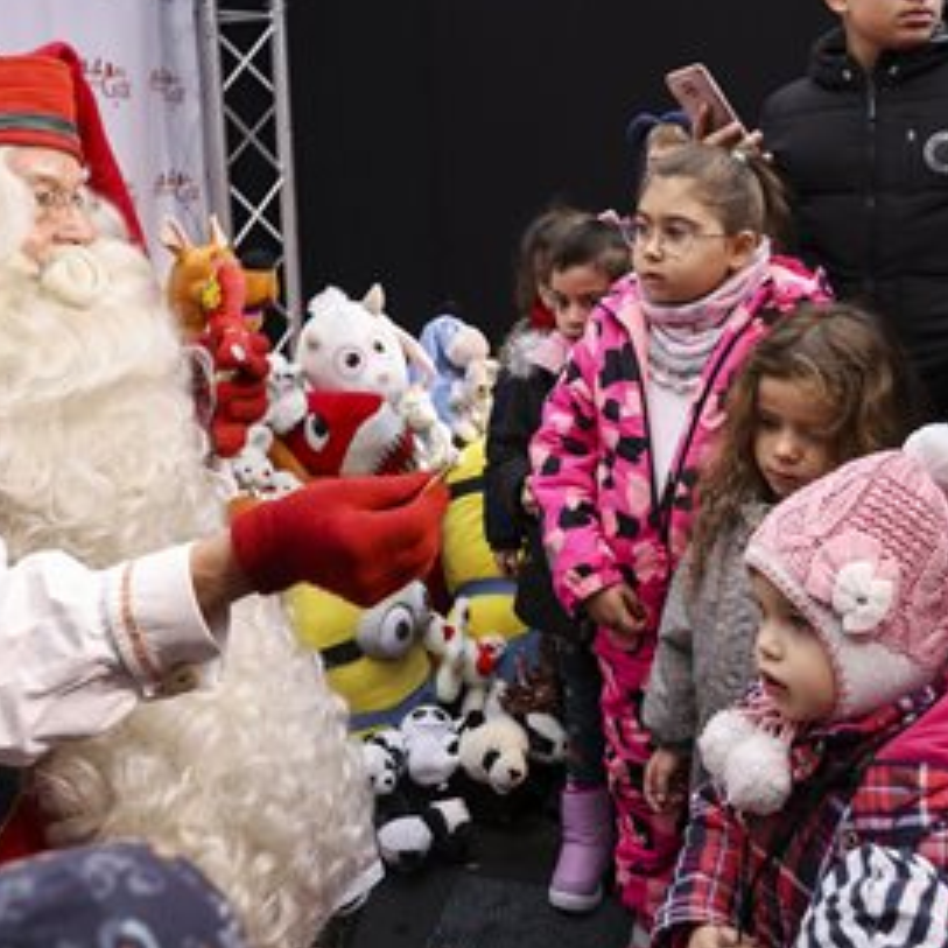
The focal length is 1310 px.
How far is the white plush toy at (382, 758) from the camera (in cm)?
325.6
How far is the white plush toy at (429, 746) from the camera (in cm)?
325.8
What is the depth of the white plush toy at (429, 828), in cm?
307.2
